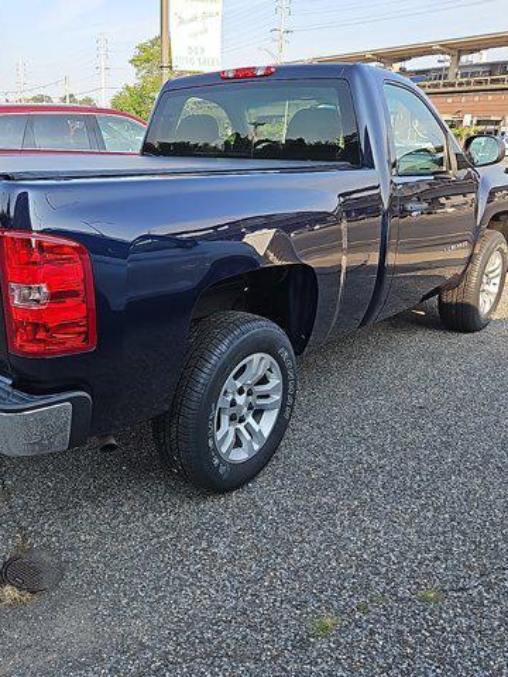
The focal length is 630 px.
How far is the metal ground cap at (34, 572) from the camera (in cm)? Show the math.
Opposite edges: (0, 572), (63, 572)
Real span ≈ 24.2 cm
Apparent span = 63 - 0 = 63 px
Depth = focal length × real span / apparent span = 630 × 24.2 / 63 = 242.0 cm
